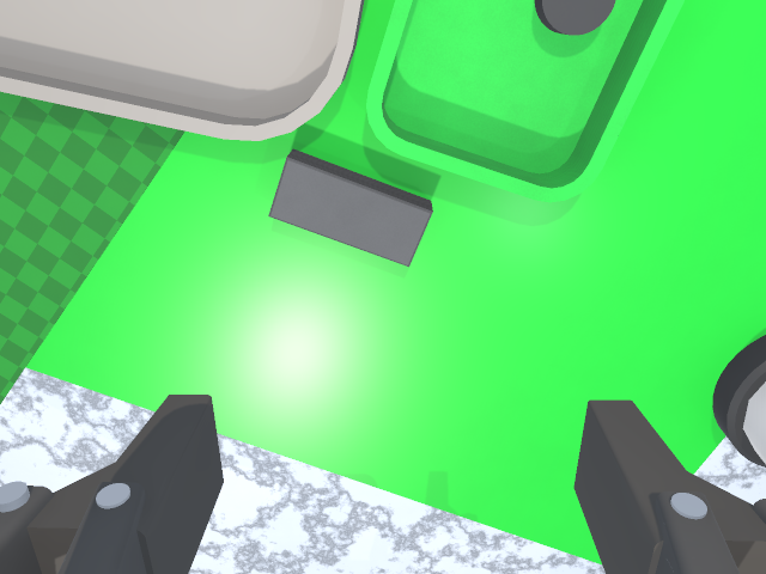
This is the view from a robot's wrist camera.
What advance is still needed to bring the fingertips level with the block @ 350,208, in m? 0.186 m.
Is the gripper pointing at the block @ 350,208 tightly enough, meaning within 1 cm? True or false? False.
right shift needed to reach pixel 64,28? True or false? False.
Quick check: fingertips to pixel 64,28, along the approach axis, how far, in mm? 203 mm.
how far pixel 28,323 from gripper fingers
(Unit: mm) 310 mm.
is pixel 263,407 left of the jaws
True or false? True.
